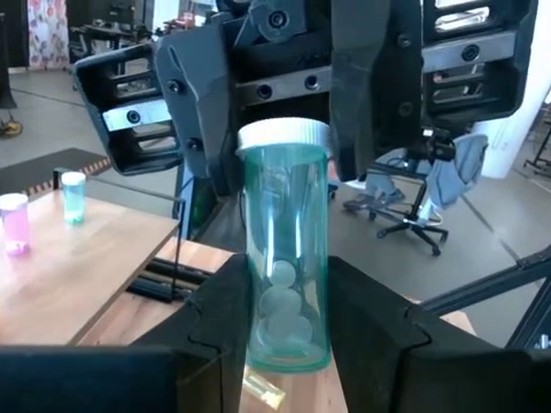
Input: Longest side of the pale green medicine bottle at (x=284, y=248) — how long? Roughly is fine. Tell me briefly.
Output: At its longest, the pale green medicine bottle at (x=284, y=248) measures roughly 7 cm.
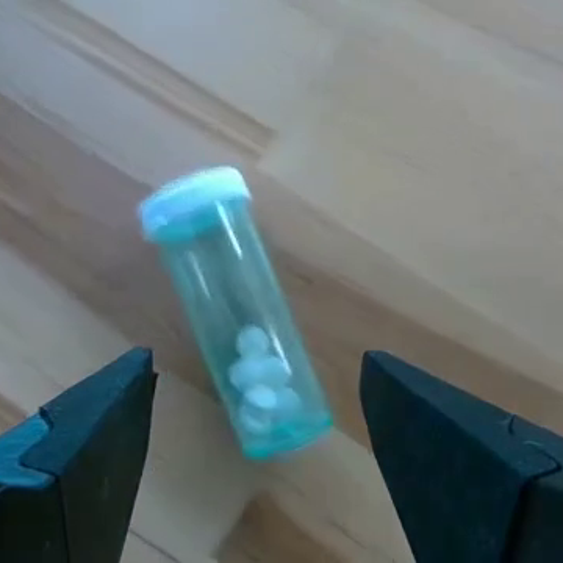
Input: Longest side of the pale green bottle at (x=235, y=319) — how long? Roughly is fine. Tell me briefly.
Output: At its longest, the pale green bottle at (x=235, y=319) measures roughly 7 cm.
